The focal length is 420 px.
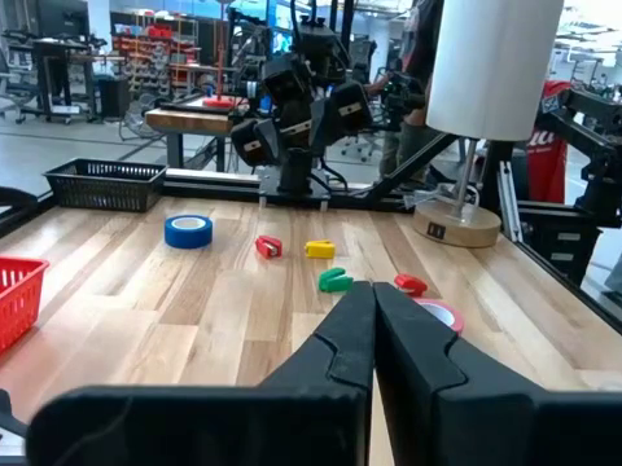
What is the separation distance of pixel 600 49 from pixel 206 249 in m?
3.565

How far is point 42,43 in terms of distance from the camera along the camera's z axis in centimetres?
387.6

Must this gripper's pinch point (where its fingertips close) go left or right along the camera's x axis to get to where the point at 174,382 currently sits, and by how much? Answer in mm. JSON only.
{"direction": "left", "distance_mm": 123}

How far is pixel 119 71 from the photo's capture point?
3.916m

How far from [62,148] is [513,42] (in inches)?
158.38

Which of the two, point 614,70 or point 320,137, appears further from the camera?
point 614,70

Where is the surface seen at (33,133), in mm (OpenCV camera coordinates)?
(-2627, -939, 4104)

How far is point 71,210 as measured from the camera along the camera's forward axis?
65.1 centimetres

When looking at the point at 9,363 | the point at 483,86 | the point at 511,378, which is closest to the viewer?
the point at 511,378

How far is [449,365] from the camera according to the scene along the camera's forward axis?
63 mm

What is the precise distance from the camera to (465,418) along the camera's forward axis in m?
0.048

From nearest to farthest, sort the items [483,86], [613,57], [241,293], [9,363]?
1. [9,363]
2. [241,293]
3. [483,86]
4. [613,57]

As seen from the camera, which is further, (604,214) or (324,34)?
(604,214)

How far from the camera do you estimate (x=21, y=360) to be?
0.343 m

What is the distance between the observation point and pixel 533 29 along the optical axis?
1.668 feet

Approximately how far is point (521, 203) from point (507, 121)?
0.244m

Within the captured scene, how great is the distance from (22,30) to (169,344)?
15.885 feet

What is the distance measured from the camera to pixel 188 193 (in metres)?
0.752

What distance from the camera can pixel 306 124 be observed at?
0.577 meters

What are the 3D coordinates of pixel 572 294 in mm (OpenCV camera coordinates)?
(336, 79, 517)

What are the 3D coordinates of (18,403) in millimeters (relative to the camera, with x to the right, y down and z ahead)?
(-204, 120, 302)

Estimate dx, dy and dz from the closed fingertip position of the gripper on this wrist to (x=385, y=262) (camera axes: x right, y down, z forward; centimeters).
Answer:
(8.6, 2.0, 45.9)

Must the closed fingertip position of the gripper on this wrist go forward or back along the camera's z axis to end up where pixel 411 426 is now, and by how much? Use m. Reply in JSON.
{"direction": "back", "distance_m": 0.039}

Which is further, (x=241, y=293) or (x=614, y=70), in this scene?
(x=614, y=70)

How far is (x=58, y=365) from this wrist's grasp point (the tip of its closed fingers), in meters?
0.328

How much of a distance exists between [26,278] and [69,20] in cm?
449.6

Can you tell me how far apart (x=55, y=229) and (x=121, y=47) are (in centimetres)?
389.0
